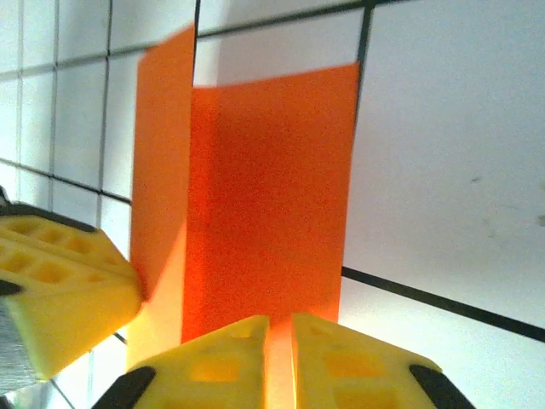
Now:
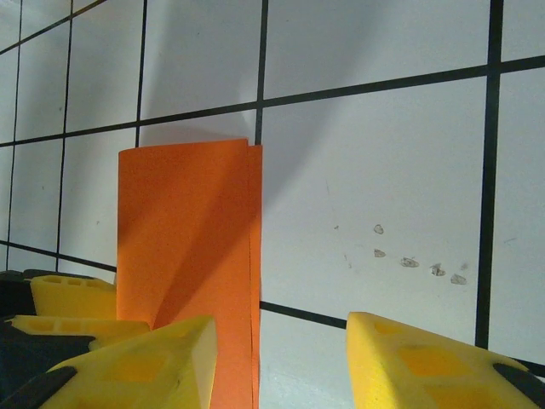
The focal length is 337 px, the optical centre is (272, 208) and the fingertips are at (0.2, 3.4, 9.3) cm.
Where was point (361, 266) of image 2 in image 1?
[510, 236]
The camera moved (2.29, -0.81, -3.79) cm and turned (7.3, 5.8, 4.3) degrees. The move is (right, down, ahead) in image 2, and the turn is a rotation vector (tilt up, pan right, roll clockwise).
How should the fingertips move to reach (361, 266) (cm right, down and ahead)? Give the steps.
In image 1: (510, 236)
Lens distortion: small
With the camera's turn undone = (510, 236) rotated by (-7.3, -5.8, -4.3) degrees = (468, 261)
Parallax in x = 468 - 361 = 107 px
Pixels from centre = 468 - 272 = 196 px
Depth = (focal length × move right - pixels from centre × move ahead) / parallax = (337 × 2.29 - 196 × (-3.79)) / 107 = (771.73 - (-742.84)) / 107 = 1514.57 / 107 = 14.2 cm
Right of the camera = (x - centre x) × depth / focal length = (361 - 272) × 14.2 / 337 = 3.8 cm
Down from the camera = (y - centre y) × depth / focal length = (266 - 208) × 14.2 / 337 = 2.4 cm
From the fingertips = (right, down, depth) - fingertips = (3.8, 2.4, 14.2) - (0.2, 3.4, 9.3) = (3.6, -1.0, 4.9) cm
Between the fingers? no
